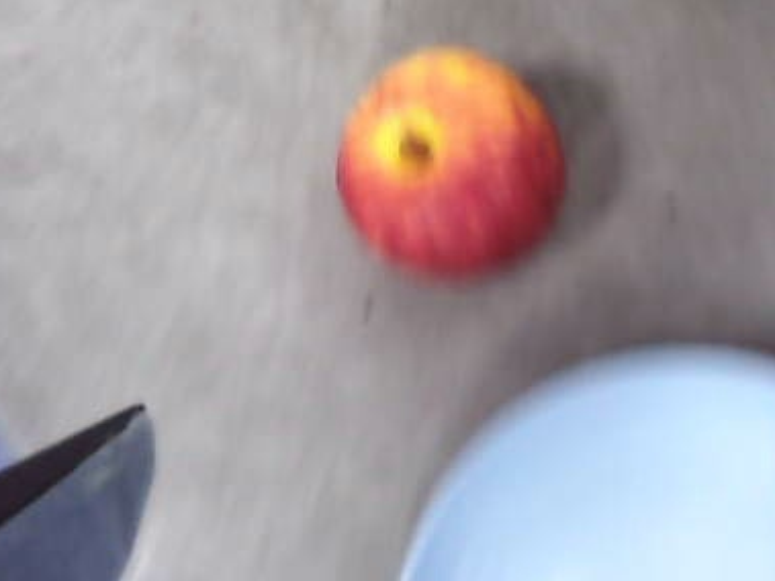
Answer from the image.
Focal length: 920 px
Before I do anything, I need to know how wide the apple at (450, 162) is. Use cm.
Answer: 7.7cm
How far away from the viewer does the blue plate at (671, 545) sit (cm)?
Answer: 30.4cm
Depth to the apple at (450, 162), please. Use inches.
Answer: 11.3in
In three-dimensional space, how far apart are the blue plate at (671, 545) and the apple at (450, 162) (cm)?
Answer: 14.5cm
